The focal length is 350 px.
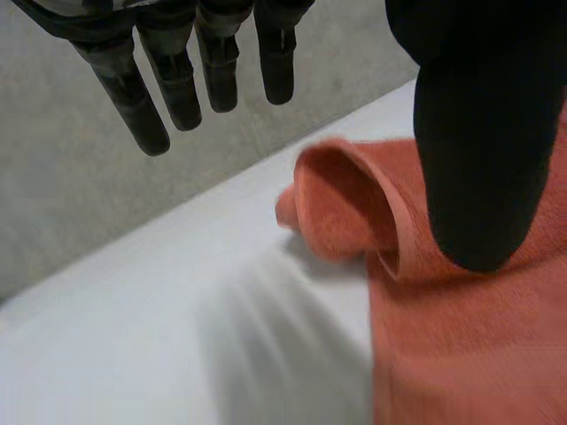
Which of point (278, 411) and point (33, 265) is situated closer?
point (278, 411)

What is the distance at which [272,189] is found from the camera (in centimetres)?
53.8

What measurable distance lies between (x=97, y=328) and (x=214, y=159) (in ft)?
1.30

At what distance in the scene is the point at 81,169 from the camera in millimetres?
608

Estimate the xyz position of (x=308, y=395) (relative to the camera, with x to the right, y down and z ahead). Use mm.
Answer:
(15, 110, 210)

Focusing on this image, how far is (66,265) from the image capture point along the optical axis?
641mm

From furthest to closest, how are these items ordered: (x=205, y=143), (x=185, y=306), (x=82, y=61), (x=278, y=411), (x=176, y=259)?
(x=205, y=143) > (x=82, y=61) > (x=176, y=259) > (x=185, y=306) > (x=278, y=411)

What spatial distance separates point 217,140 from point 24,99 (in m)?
0.32

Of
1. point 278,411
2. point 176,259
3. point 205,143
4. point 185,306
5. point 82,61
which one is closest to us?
point 278,411

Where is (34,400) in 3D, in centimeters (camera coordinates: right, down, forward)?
(-22.9, 17.0, 31.6)

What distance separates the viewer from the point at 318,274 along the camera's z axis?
30.6cm

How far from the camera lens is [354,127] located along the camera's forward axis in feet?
2.13

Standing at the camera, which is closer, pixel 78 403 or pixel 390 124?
pixel 78 403

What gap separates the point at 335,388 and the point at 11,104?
2.101 ft

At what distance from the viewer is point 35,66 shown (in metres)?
0.55

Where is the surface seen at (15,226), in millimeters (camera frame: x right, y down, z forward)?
(-464, 19, 594)

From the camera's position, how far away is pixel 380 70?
77.6cm

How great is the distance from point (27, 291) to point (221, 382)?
0.56m

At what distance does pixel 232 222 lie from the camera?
486mm

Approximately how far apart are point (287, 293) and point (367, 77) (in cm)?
62.7

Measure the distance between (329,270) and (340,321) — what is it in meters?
0.06

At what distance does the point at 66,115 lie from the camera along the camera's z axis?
57.9cm

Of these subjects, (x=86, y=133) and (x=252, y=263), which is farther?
(x=86, y=133)
